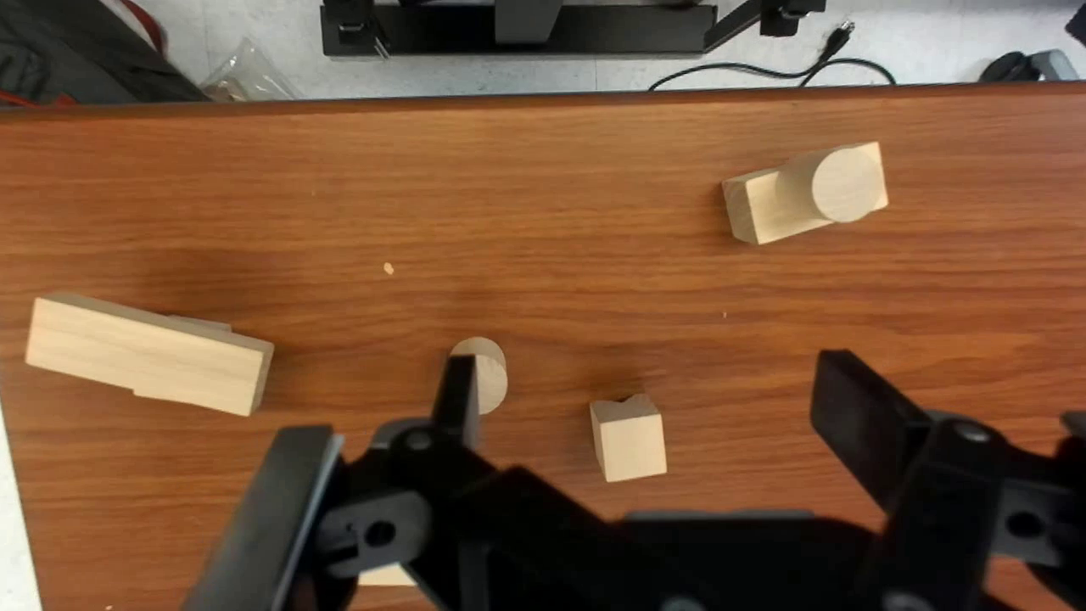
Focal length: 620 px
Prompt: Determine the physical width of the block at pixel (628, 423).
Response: 1.3 inches

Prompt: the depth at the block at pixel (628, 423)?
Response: 11.8 inches

